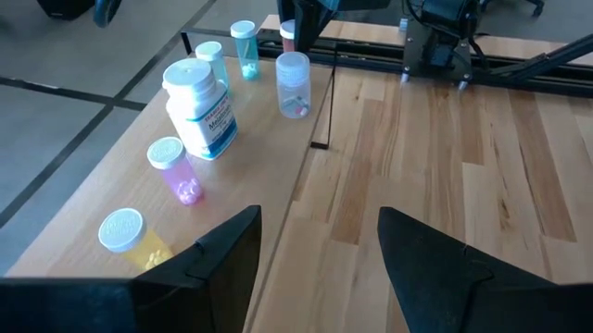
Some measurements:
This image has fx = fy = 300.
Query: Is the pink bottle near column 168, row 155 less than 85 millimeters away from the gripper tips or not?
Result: nope
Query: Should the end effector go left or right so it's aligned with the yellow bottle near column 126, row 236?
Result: left
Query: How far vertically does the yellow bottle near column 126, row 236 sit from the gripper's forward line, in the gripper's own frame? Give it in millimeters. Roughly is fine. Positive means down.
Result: +43
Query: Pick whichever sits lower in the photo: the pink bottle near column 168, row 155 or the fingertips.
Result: the fingertips
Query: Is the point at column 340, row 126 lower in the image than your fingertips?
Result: nope
